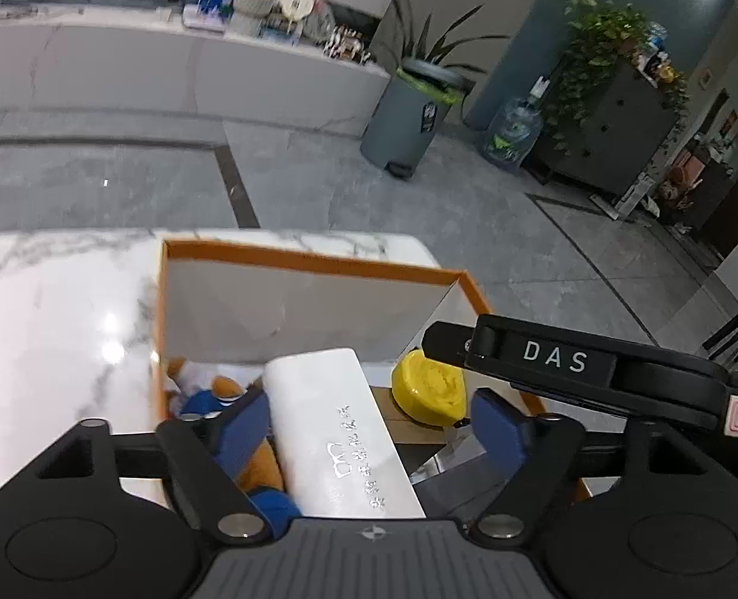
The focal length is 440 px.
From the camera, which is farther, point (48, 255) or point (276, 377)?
point (48, 255)

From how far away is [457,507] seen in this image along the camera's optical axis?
0.734 ft

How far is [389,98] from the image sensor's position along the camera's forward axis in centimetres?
151.3

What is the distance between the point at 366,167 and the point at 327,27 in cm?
58.5

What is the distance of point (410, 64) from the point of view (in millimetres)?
1405

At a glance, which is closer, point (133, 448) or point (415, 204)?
point (133, 448)

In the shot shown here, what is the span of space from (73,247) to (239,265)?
0.195m

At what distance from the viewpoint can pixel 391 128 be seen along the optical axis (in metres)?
1.539

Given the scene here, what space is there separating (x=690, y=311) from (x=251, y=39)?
2.805m

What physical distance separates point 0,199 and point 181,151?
0.565 meters

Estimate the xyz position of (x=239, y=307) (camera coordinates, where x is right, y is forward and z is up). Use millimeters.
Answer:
(-79, 262, -5)

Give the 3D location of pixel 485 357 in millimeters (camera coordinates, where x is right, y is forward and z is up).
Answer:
(38, 142, -19)

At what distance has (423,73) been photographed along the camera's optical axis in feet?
4.599

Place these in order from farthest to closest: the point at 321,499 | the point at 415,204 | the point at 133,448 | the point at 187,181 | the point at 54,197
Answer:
the point at 415,204, the point at 187,181, the point at 54,197, the point at 321,499, the point at 133,448

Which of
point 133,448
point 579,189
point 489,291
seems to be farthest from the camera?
point 579,189

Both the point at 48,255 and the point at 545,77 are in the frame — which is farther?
the point at 545,77

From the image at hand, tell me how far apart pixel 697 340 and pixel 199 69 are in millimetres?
2711

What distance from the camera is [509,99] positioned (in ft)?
7.044

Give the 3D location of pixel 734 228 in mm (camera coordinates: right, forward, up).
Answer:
(4127, 3709, 780)

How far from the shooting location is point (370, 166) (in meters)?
1.607

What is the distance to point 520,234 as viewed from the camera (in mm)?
1773

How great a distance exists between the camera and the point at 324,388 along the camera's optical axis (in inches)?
9.78

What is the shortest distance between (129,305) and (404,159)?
144.1 centimetres
